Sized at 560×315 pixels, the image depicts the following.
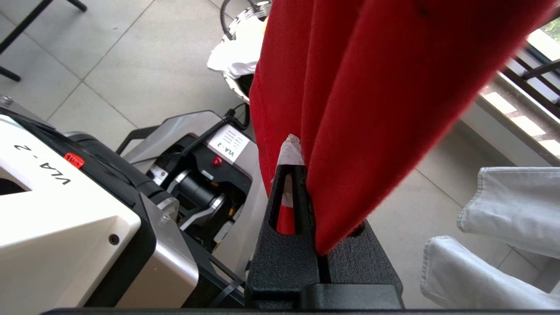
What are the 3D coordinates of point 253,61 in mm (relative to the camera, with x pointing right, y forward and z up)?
(-76, 810, 275)

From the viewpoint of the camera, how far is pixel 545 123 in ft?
2.94

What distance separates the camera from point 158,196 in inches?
15.03

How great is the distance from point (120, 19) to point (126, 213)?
1.23 meters

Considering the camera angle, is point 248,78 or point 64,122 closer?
point 248,78

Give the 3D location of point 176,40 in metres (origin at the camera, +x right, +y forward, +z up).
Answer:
(-0.433, 1.194, 0.491)

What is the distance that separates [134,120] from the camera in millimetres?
1186

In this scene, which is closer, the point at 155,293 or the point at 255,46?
the point at 155,293

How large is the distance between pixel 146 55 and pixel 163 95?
186 mm

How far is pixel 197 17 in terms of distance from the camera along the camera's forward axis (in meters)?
1.19

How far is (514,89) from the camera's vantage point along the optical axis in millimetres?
885

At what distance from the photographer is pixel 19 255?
0.18 meters

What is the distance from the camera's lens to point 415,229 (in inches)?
46.39

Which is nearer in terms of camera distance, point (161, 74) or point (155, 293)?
point (155, 293)

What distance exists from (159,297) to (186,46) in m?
1.13

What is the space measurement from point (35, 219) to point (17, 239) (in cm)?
2.4

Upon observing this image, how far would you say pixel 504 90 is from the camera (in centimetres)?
90.5

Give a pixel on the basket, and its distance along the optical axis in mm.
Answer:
[238, 52], 835 mm
